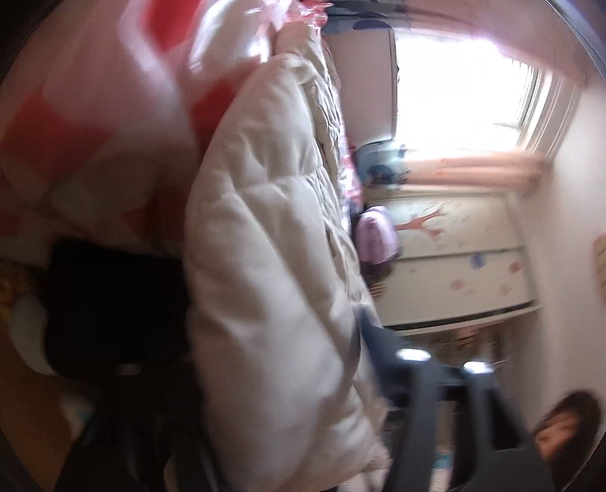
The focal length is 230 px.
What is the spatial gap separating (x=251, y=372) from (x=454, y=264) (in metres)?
2.18

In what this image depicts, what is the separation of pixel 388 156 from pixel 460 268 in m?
1.17

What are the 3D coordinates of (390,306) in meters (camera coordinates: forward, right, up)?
(1.797, 0.703, -0.430)

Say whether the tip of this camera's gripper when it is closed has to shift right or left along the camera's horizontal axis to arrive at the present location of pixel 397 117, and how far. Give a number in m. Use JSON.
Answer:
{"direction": "right", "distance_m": 0.631}

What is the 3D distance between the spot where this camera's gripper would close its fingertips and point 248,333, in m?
0.07

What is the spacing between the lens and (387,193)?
2.07m

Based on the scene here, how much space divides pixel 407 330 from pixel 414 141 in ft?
4.82

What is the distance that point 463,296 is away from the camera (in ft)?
5.45

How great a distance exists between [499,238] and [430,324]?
45.86 inches

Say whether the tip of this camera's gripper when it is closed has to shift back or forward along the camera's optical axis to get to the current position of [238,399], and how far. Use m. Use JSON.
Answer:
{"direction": "back", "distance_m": 0.073}

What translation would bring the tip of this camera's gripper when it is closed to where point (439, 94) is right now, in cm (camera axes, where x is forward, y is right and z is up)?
(104.8, 97.8, 119.7)

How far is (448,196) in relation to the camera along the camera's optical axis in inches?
78.62

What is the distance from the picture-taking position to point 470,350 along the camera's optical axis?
175.7cm

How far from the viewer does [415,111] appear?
135.0cm

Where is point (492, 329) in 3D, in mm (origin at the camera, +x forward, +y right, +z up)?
(1739, 1956, -784)

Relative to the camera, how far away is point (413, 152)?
1.47 metres

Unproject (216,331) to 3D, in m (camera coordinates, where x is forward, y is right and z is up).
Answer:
(0.062, -0.026, -0.022)

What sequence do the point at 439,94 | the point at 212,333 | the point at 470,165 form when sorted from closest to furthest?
the point at 212,333, the point at 439,94, the point at 470,165

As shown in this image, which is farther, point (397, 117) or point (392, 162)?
point (392, 162)

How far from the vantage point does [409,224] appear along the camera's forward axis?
1997 mm

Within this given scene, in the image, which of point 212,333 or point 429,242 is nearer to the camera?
point 212,333

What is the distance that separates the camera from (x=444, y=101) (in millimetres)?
1225

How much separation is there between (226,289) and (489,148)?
215.5 cm

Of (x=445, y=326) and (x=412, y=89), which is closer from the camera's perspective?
(x=412, y=89)

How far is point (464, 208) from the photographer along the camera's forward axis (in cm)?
191.2

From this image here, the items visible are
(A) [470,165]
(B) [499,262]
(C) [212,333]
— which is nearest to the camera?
(C) [212,333]

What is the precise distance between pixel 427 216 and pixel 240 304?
2.28 metres
